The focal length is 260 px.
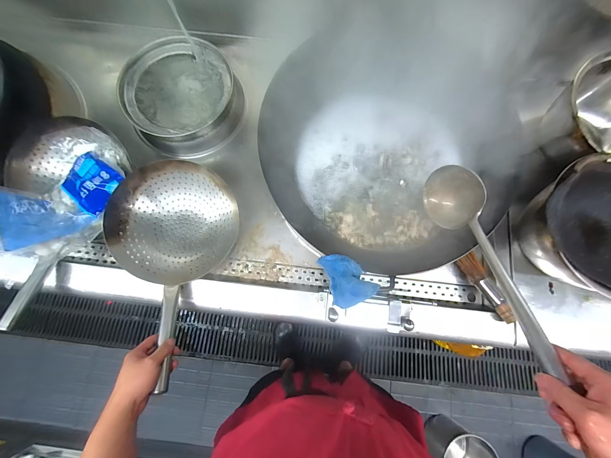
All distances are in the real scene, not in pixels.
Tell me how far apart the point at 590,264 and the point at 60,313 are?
2.05m

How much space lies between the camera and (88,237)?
64.0 centimetres

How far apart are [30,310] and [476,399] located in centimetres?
215.7

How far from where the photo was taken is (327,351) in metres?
1.35

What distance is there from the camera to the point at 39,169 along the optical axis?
66.9 centimetres

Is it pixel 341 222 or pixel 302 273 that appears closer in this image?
pixel 341 222

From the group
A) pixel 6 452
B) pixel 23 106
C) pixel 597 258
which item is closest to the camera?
pixel 597 258

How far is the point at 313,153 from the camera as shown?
628mm

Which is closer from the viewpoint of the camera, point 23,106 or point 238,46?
point 23,106

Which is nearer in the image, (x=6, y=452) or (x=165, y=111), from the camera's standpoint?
(x=165, y=111)

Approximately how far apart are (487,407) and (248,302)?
4.115 feet

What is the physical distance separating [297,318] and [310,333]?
808mm

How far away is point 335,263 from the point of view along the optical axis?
47.8 centimetres

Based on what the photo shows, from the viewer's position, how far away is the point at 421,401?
128.9 centimetres

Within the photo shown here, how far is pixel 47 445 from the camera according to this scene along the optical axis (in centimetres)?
110.4

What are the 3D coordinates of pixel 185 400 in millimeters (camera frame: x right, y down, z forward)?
(-591, 849, 1279)

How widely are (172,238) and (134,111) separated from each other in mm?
356

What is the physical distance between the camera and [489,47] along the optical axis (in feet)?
2.51

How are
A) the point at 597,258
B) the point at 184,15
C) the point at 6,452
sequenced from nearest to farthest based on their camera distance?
the point at 597,258
the point at 184,15
the point at 6,452

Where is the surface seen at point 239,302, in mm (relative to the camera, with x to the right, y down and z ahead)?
(-344, 385, 1355)

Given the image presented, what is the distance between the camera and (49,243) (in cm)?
59.0

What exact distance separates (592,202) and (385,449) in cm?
67.9

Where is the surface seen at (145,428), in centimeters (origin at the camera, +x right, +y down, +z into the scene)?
(-74.6, 93.2, 120.6)
